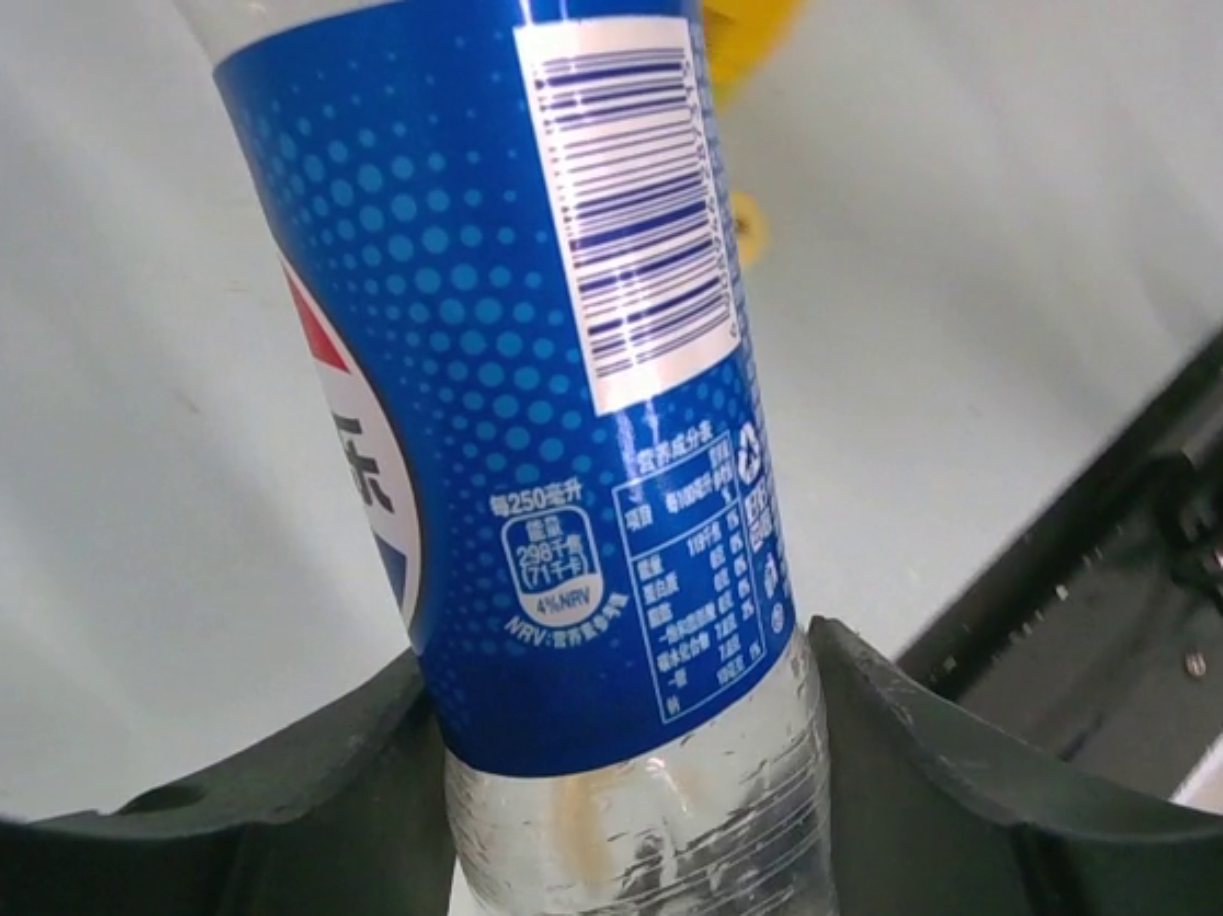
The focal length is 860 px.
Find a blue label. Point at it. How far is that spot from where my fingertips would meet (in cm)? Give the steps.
Where the fingertips would meet: pixel (647, 634), depth ≈ 14.9 cm
Blue label: pixel (492, 187), depth ≈ 7.9 cm
Ahead = object depth - fingertip depth = 7.9 - 14.9 = -7.0 cm
Right of the fingertips ≈ -1.4 cm
Down from the fingertips ≈ -5.0 cm
Distance = √(ahead² + right² + down²) = √((-7.0)² + (-1.4)² + (-5.0)²) = 8.7 cm
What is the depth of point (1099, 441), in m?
0.394
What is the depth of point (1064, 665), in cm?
38.4
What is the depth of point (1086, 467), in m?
0.392
